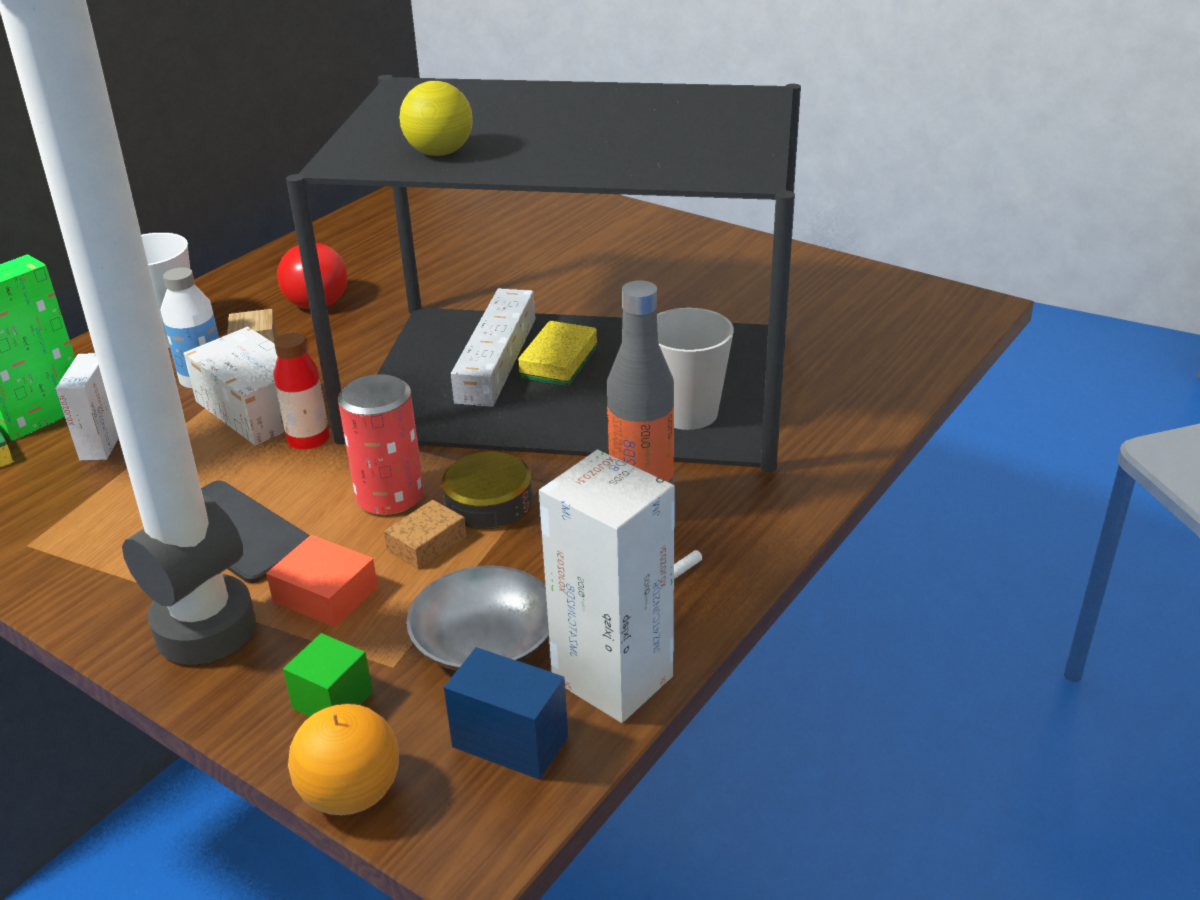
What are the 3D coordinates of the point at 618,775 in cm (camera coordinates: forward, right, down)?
(90.9, 1.4, 24.0)

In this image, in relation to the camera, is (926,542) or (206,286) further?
(926,542)

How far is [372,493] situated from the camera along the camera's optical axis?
3.790ft

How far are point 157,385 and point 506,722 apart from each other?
1.142ft

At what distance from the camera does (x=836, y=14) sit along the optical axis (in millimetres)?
2965

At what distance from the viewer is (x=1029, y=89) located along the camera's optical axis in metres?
2.84

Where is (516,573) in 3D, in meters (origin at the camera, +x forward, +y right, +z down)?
(1.057, -0.072, 0.106)

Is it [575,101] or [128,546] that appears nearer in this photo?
[128,546]

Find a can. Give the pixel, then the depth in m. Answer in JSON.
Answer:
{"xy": [381, 444], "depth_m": 1.123}

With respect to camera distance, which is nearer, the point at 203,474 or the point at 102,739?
the point at 203,474

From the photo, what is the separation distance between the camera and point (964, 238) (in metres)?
3.10

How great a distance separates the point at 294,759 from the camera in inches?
33.81

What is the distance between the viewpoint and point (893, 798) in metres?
1.85

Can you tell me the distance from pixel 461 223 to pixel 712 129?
24.00 inches

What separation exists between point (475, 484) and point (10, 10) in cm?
56.8

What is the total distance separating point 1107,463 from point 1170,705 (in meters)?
0.68

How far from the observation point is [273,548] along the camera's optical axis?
1.12m

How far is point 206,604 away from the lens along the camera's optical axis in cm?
100.3
